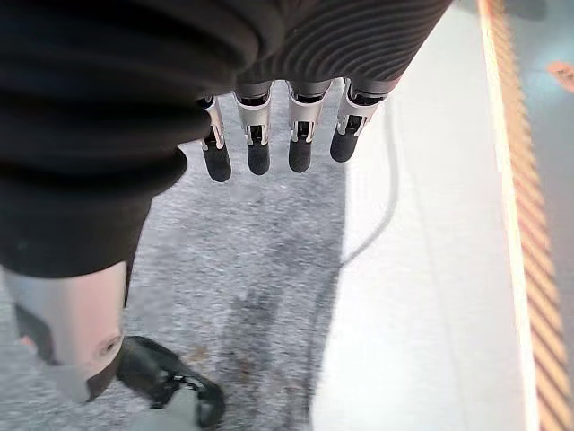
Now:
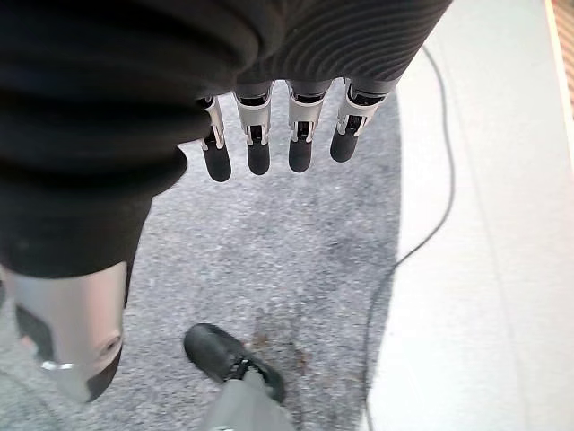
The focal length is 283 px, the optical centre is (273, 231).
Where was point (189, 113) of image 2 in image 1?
on the gripper
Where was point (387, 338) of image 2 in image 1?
[331, 341]
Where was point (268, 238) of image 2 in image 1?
[209, 240]
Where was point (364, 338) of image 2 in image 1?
[308, 344]
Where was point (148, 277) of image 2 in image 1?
hidden
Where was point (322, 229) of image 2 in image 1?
[267, 230]
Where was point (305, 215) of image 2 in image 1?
[250, 214]
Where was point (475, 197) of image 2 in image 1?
[416, 198]
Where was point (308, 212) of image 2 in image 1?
[253, 212]
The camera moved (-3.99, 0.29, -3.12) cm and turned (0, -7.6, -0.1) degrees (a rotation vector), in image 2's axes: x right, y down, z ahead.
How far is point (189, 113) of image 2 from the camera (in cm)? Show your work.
Match in image 1: it moves with the camera, so can't triangulate
Depth by eye: about 6.3 cm
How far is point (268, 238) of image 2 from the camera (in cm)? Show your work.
Match in image 1: (209, 240)
Lens distortion: small
Without the rotation = (209, 240) rotated by (0, 7.6, 0.1) degrees = (248, 240)
Parallax in x = 248 - 268 = -20 px
Pixels from centre = 248 - 273 = -25 px
Depth = (focal length * move right - pixels from centre * move ahead) / parallax = (283 * (-3.99) - (-25) * (-3.12)) / (-20) = (-1129.17 - 78) / (-20) = -1207.17 / (-20) = 60.4 cm
